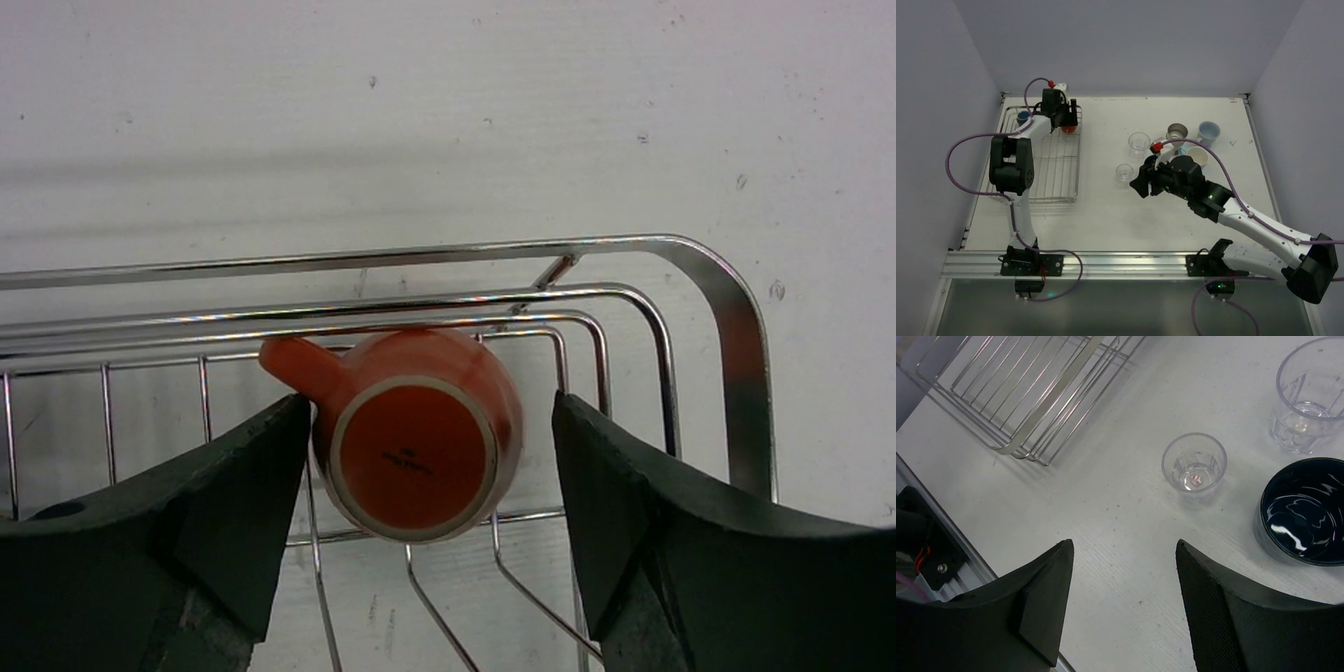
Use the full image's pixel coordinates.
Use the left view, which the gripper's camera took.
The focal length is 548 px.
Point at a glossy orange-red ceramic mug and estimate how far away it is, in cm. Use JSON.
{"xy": [419, 436], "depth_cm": 12.9}
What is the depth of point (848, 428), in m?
0.22
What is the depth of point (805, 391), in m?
0.22
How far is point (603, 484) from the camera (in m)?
0.10
